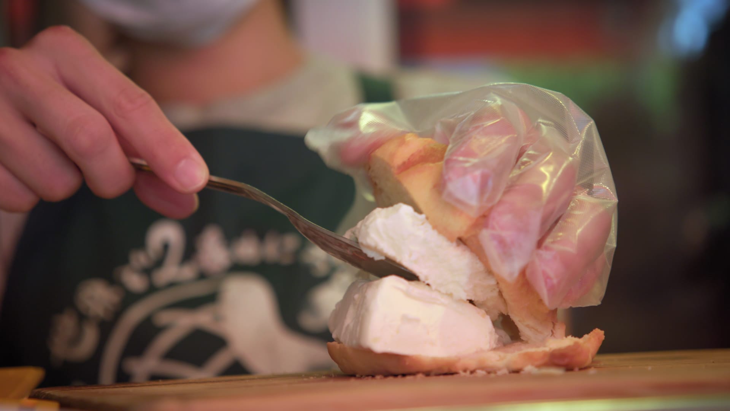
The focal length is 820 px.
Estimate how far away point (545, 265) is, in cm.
31.6
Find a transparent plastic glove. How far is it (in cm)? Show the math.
Pixel: (505, 177)
Edges: (358, 105), (614, 241)
Span in pixels = √((614 - 358)² + (241 - 105)²) = 290 px
Real span ≈ 11.7 cm
Depth = focal length × real span / span in pixels = 820 × 11.7 / 290 = 33.1 cm
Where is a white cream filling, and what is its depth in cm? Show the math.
Pixel: (409, 319)
Edges: (333, 311), (496, 334)
Span in pixels = √((496 - 333)² + (334 - 311)²) = 165 px
Real span ≈ 6.4 cm
Depth = focal length × real span / span in pixels = 820 × 6.4 / 165 = 31.8 cm
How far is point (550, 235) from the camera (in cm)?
32.6
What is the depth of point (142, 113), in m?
0.36
